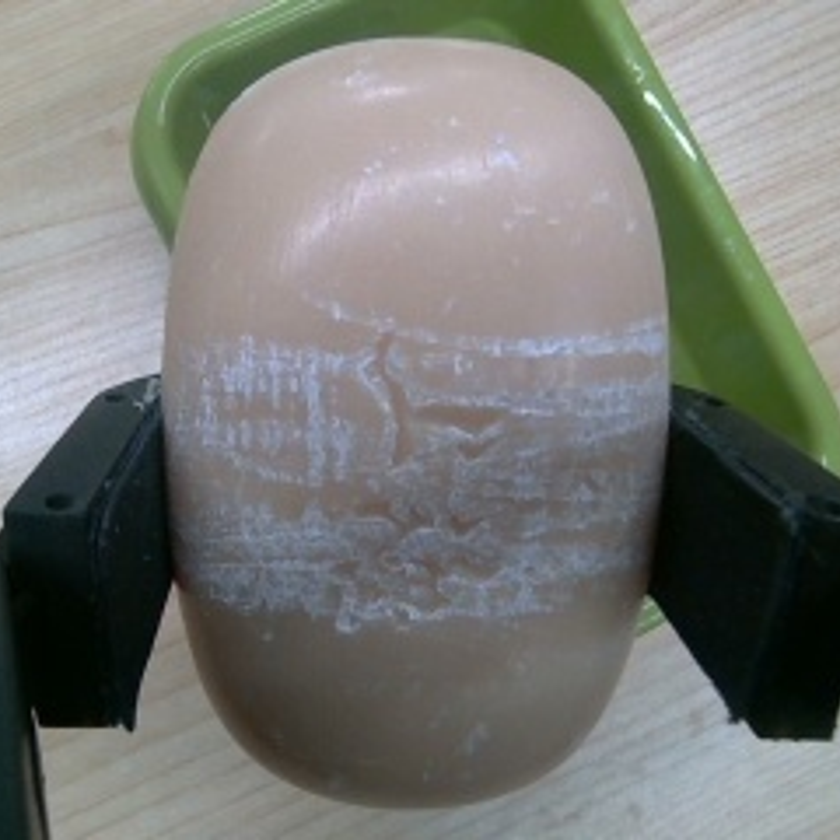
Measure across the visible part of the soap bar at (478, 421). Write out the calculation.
True size ~ 4.8 cm
Edges: (166, 421), (663, 421)
Size in pixels = 663 - 166 = 497 px
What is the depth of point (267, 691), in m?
0.07
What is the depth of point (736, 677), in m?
0.07
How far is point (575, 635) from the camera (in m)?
0.07
